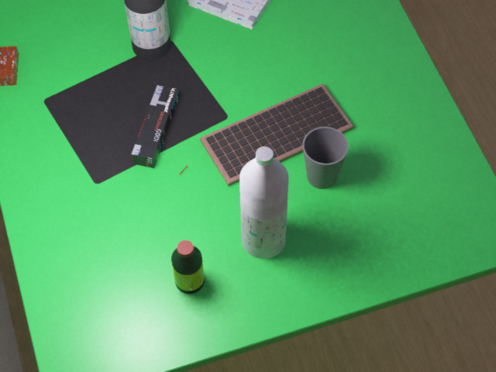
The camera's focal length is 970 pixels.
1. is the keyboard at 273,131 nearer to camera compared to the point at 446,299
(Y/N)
Y.
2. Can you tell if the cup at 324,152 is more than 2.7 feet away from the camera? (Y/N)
Y.
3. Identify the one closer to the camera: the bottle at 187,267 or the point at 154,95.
The nearer one is the bottle at 187,267.
